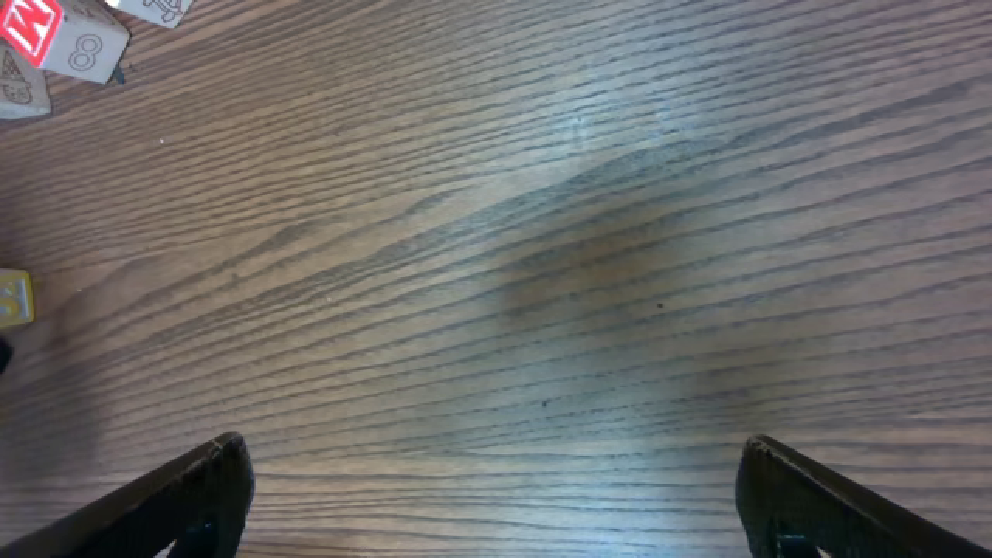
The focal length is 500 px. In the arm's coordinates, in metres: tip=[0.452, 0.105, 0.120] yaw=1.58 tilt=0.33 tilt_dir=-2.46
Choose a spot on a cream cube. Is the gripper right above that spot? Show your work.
Cream cube: at (86, 55)
Going straight down, the gripper lands at: (554, 310)
Gap right in the picture ≈ -0.231 m
Gap up in the picture ≈ 0.113 m
Picture right, in the arm's axes = (cos(yaw), sin(yaw)) = (cos(1.58), sin(1.58)) = (-0.009, 1.000)
Picture up, in the arm's axes = (-sin(yaw), cos(yaw)) = (-1.000, -0.009)
Move = gap right × picture right + gap up × picture up = -0.231 × (-0.009, 1.000) + 0.113 × (-1.000, -0.009) = (-0.111, -0.232) m
Target = tip + move = (0.452, 0.105) + (-0.111, -0.232) = (0.341, -0.127) m
Length of the move = √((-0.111)² + (-0.232)²) = 0.257 m
Lined up (within 0.02 m)? 0.257 ≥ 0.02, so no
